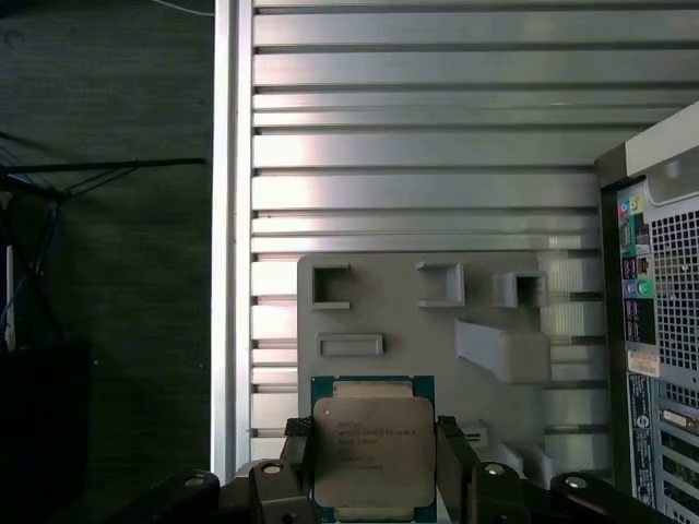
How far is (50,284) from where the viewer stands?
4.083 feet

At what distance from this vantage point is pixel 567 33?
0.412 m

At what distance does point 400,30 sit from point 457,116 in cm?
10.1

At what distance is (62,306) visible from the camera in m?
1.239

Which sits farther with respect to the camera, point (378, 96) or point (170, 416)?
point (170, 416)

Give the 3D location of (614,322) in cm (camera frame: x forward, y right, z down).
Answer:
(37.5, 23.3, 4.9)

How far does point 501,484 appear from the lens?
0.342 ft

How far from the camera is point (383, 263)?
392 millimetres

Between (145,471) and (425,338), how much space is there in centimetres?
115.8

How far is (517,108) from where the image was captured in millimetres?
407

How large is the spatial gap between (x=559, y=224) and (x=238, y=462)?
365 mm

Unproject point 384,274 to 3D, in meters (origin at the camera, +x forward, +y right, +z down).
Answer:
(0.392, 0.034, 0.007)

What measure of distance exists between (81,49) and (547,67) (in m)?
1.435

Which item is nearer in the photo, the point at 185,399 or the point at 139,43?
the point at 185,399

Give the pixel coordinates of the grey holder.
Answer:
[437, 328]

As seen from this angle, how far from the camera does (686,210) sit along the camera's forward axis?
303 mm

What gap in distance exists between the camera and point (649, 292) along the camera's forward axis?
343 mm

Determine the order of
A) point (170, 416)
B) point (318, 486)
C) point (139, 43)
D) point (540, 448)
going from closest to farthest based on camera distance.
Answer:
point (318, 486) < point (540, 448) < point (170, 416) < point (139, 43)
